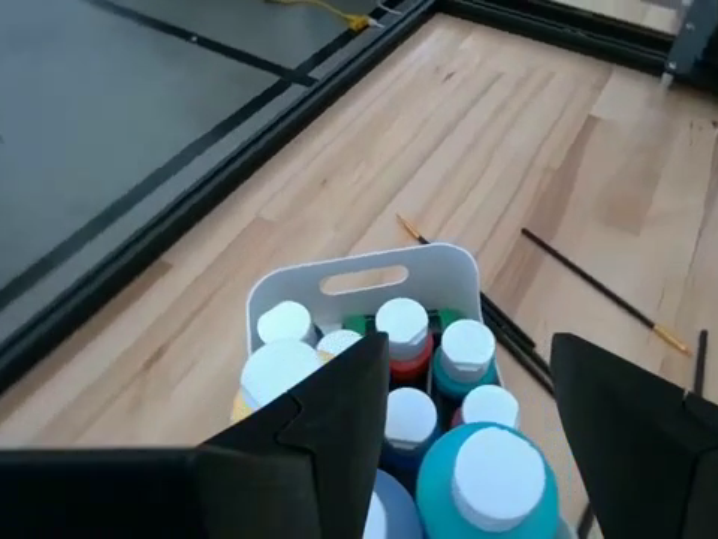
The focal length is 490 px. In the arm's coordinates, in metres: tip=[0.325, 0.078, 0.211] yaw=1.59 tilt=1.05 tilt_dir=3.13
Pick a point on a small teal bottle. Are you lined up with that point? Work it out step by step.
Small teal bottle: pixel (486, 496)
Going straight down, the gripper lands at: (447, 469)
Error right in the picture ≈ 0.009 m
Error up in the picture ≈ -0.015 m
Picture right, in the arm's axes = (cos(yaw), sin(yaw)) = (cos(1.59), sin(1.59)) = (-0.019, 1.000)
Picture up, in the arm's axes = (-sin(yaw), cos(yaw)) = (-1.000, -0.019)
Move = error right × picture right + error up × picture up = 0.009 × (-0.019, 1.000) + (-0.015) × (-1.000, -0.019) = (0.015, 0.009) m
New position = tip + move = (0.325, 0.078) + (0.015, 0.009) = (0.340, 0.087) m
Distance to move = √(0.015² + 0.009²) = 0.017 m
Lined up (within 0.02 m)? 0.017 < 0.02, so yes
